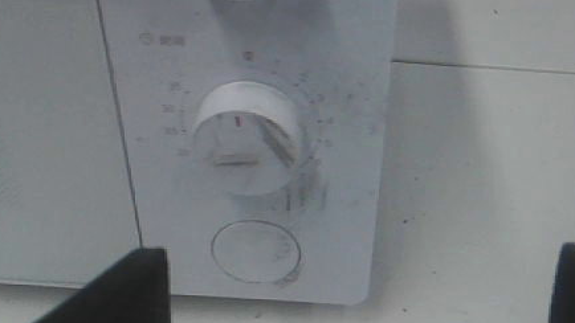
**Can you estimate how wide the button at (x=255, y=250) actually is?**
3.6 cm.

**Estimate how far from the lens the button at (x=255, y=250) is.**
26.8 cm.

